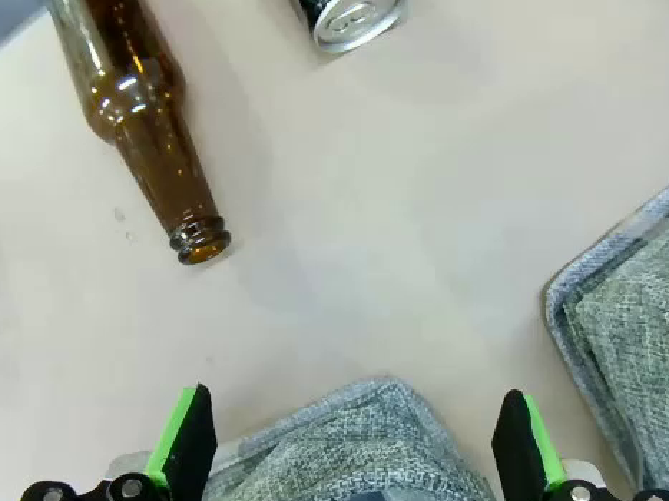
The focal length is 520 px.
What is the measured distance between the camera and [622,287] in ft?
0.538

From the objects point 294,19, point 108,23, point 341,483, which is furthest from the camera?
point 294,19

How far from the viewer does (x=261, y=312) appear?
24.4cm

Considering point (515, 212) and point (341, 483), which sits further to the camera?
point (515, 212)

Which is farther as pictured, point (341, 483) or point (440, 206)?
point (440, 206)

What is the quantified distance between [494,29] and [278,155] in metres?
0.132

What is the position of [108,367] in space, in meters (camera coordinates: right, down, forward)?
(-0.119, 0.060, 0.250)

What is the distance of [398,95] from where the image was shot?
0.821 ft

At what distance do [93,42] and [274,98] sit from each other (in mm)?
98

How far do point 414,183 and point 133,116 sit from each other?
13.6cm

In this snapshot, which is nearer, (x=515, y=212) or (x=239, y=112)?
(x=515, y=212)

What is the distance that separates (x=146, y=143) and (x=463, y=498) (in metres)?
0.196

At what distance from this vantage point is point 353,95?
25.3 cm

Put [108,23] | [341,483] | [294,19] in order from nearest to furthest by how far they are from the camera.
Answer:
[341,483] < [108,23] < [294,19]

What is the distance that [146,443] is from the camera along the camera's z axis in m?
0.242

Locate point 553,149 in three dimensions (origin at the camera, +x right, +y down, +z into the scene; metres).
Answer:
(0.108, -0.050, 0.238)

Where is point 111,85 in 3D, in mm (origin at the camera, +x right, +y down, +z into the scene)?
(-105, -80, 223)

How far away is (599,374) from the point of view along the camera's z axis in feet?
0.686

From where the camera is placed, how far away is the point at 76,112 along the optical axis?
0.274 meters

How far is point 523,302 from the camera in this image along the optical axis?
0.230 meters

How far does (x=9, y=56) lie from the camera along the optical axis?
0.290 meters

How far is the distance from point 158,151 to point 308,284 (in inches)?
3.70

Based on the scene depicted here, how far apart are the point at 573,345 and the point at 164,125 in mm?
215
